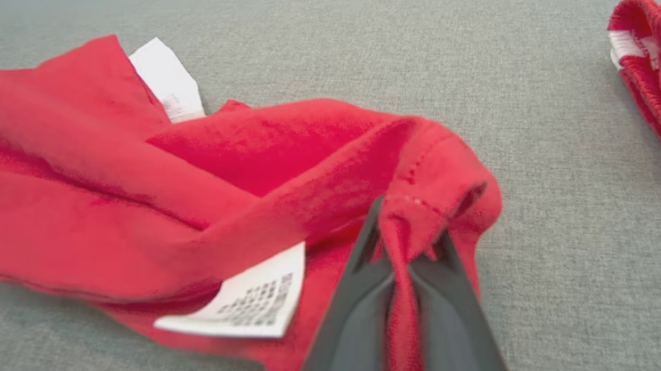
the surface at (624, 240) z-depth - 16 centimetres
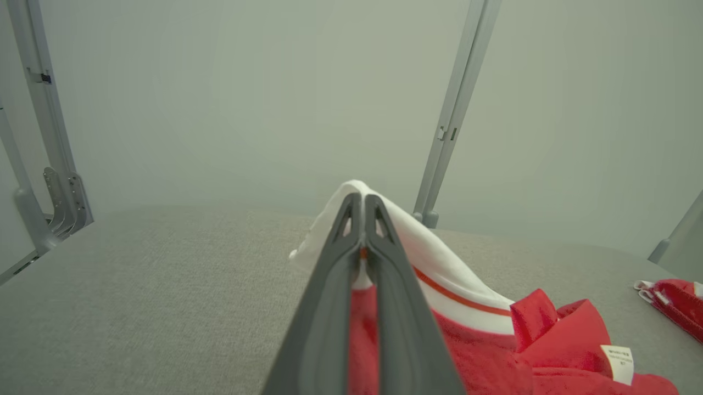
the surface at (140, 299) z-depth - 26 centimetres
